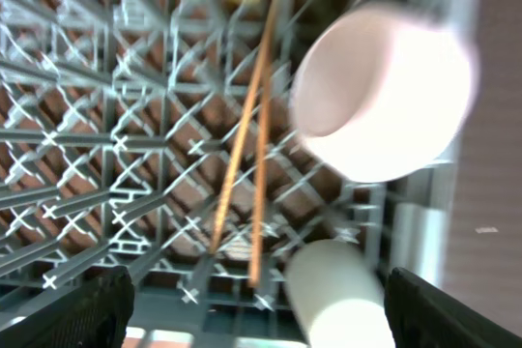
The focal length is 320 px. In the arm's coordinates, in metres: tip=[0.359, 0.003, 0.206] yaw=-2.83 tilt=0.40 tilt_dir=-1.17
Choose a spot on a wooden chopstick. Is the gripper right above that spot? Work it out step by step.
Wooden chopstick: at (266, 39)
Going straight down, the gripper lands at: (261, 199)
Gap right in the picture ≈ 0.002 m
Gap up in the picture ≈ 0.141 m
Picture right, in the arm's axes = (cos(yaw), sin(yaw)) = (cos(-2.83), sin(-2.83)) = (-0.952, -0.307)
Picture up, in the arm's axes = (-sin(yaw), cos(yaw)) = (0.307, -0.952)
Move = gap right × picture right + gap up × picture up = 0.002 × (-0.952, -0.307) + 0.141 × (0.307, -0.952) = (0.041, -0.135) m
New position = tip + move = (0.359, 0.003) + (0.041, -0.135) = (0.400, -0.132) m
Length of the move = √(0.041² + (-0.135)²) = 0.141 m
Lined up (within 0.02 m)? 0.141 ≥ 0.02, so no
